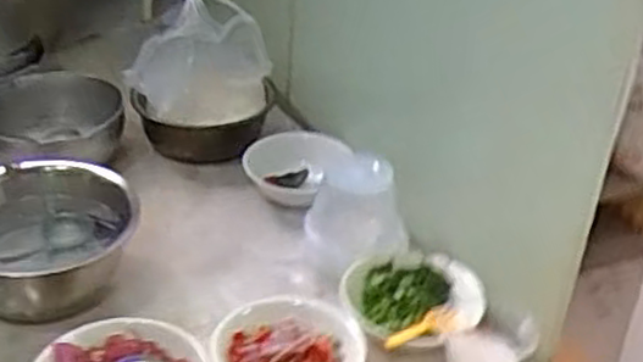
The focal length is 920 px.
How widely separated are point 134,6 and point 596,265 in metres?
1.18

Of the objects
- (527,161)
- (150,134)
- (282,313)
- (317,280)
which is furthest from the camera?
(150,134)

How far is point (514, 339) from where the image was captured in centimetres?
83.0

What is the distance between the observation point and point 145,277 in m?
1.09

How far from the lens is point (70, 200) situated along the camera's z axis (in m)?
1.08

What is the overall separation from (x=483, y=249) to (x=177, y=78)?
0.47 meters

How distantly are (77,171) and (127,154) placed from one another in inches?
6.73

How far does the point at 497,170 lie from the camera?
116.0cm

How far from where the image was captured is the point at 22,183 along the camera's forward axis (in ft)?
3.54

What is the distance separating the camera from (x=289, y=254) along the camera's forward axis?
3.487ft

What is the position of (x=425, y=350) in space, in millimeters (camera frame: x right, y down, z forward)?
(102, 167, 914)

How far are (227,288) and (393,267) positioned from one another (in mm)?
199

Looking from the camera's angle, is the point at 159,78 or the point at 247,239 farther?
the point at 159,78

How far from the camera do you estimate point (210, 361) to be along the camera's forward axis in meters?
0.85

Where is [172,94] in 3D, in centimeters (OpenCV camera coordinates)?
(-20.8, -12.1, 128.4)

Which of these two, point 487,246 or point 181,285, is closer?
point 181,285

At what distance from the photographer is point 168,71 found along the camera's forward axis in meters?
1.28

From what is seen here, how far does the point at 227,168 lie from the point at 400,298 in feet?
1.12

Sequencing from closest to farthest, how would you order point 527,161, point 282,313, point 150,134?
point 282,313
point 527,161
point 150,134

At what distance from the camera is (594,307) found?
2.01 m

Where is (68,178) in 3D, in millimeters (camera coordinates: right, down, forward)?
(-299, -3, 1083)

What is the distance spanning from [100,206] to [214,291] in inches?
6.67

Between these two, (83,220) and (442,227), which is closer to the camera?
(83,220)
